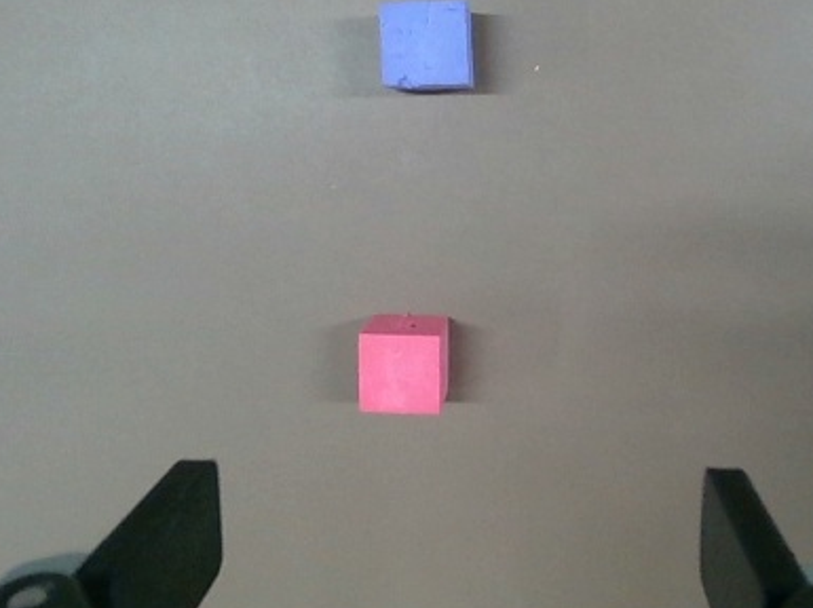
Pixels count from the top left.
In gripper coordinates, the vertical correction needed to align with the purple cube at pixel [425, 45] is 5 inches up.
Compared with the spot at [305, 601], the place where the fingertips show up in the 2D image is higher.
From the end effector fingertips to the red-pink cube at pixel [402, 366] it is 17 inches.
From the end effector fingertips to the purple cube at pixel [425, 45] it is 18 inches.
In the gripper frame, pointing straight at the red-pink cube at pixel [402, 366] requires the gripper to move down.
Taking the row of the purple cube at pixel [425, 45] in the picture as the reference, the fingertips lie below it.
